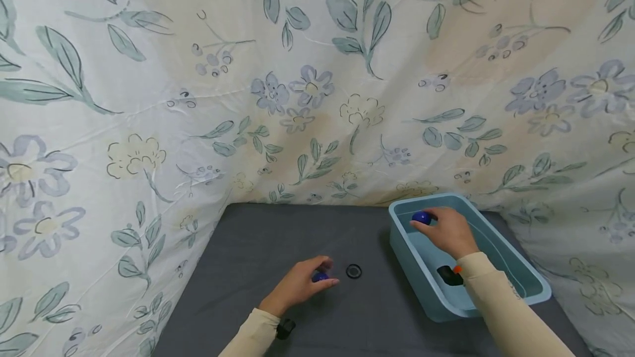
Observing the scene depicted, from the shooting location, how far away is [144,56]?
436 millimetres

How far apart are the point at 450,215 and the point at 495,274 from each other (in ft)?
0.45

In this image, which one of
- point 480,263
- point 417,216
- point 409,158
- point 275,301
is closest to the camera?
point 480,263

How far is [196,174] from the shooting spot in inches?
24.37

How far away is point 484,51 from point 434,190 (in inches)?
17.38

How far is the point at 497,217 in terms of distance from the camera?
806mm

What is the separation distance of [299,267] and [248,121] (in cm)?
42.4

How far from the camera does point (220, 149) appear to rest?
600 mm

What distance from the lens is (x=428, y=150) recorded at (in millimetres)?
631

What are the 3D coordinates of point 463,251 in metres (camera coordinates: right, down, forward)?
(0.275, 0.152, 0.434)

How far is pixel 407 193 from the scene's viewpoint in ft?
2.53

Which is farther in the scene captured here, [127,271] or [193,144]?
[193,144]

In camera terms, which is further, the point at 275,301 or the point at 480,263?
the point at 275,301

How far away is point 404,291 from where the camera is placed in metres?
0.64

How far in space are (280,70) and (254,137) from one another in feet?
0.75

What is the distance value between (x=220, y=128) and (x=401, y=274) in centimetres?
66.0

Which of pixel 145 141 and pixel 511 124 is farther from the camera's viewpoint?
pixel 511 124

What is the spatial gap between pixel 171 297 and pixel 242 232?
272 mm

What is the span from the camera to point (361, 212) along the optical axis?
0.88 meters

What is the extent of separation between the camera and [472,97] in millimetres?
516

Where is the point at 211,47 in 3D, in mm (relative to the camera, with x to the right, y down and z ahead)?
(-202, -280, 447)

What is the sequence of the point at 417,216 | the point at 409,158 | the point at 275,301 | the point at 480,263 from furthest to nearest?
the point at 409,158, the point at 417,216, the point at 275,301, the point at 480,263

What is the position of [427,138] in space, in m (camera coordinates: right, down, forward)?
(0.291, -0.117, 0.610)
